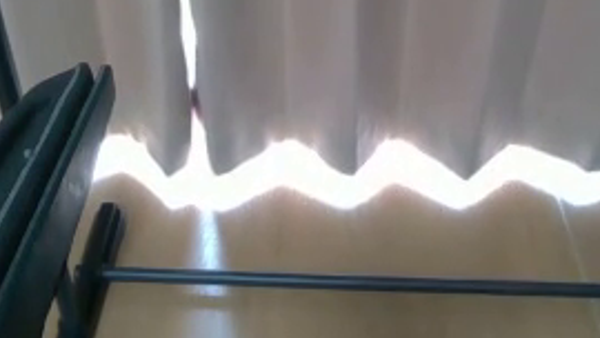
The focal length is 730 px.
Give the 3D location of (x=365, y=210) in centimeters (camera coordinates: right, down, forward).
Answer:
(9.5, 5.7, 105.7)

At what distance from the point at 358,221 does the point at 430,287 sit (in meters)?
0.152

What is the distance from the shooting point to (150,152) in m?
1.049

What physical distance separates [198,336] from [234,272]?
0.311ft

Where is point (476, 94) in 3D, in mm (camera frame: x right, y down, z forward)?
(244, -105, 992)

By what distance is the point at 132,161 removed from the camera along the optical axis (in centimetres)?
107.7

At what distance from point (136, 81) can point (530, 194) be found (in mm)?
593

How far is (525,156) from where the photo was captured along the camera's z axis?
1061mm

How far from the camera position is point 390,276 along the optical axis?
0.975m

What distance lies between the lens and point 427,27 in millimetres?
935

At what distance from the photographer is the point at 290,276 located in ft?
3.134

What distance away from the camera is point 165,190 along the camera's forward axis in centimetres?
106.6

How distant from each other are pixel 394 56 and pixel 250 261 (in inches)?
13.18

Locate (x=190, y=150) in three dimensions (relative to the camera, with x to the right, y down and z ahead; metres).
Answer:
(-0.160, -0.030, 1.060)

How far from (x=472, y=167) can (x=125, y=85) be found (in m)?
0.501

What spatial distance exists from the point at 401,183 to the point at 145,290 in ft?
1.299

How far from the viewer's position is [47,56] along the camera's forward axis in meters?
0.969

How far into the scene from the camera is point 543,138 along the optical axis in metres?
1.031
